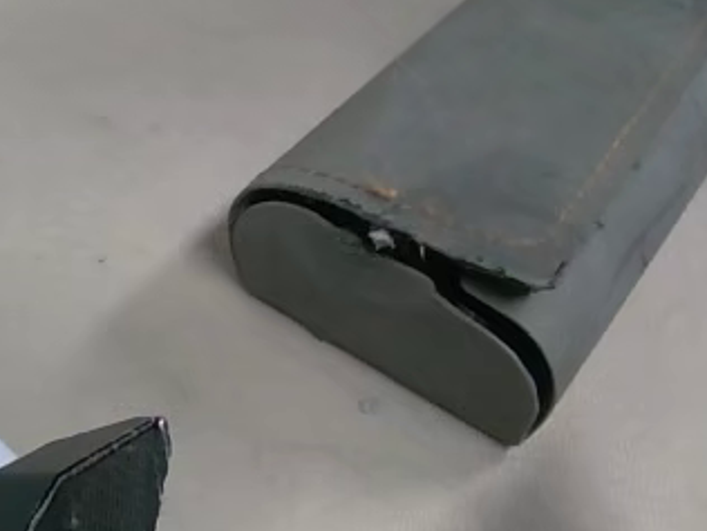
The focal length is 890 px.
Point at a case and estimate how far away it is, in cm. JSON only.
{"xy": [553, 169], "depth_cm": 12.8}
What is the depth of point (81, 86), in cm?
15.4
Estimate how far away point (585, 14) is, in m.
0.16
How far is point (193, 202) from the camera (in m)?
0.14
